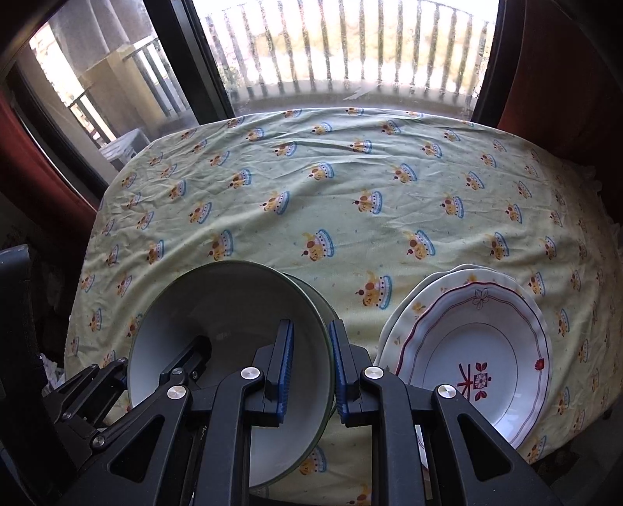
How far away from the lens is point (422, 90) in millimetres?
1422

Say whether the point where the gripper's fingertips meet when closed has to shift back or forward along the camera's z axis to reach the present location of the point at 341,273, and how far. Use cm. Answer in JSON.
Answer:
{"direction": "forward", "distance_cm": 12.3}

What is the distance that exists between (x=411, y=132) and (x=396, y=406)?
1.355 feet

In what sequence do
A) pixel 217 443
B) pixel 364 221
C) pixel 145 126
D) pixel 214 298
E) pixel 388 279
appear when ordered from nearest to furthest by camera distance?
pixel 217 443
pixel 214 298
pixel 388 279
pixel 364 221
pixel 145 126

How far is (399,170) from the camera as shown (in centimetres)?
30.4

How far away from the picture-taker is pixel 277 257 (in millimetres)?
269

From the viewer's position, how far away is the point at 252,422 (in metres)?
0.066

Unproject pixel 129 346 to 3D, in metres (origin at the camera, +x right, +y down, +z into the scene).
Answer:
(-0.239, 0.106, 0.241)

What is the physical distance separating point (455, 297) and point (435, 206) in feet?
0.482

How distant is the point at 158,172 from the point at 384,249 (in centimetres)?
43.5

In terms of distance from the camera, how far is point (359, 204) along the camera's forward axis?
0.286m

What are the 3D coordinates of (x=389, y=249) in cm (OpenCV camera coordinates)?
(8.9, -1.9, 25.6)

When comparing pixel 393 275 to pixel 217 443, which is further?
pixel 393 275

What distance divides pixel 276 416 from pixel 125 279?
1.142 ft

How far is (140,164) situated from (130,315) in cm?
34.8

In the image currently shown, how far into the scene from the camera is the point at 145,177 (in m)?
0.381

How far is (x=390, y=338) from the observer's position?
0.595 feet

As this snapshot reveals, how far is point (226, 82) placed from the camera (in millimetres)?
490

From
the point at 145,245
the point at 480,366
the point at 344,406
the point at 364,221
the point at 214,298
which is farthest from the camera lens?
the point at 145,245

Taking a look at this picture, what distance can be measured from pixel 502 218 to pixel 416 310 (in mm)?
224

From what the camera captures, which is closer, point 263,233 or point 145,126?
point 263,233

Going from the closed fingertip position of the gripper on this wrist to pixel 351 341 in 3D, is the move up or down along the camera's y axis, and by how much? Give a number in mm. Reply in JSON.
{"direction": "down", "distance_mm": 36}

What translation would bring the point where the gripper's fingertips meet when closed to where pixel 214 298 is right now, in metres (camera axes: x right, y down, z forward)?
(-0.057, -0.018, 0.003)

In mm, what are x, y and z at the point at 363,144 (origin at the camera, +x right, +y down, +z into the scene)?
(83, -190, 331)

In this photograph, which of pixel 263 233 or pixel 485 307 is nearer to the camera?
pixel 485 307

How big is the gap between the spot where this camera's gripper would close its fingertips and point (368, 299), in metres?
0.124

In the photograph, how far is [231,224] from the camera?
11.30 inches
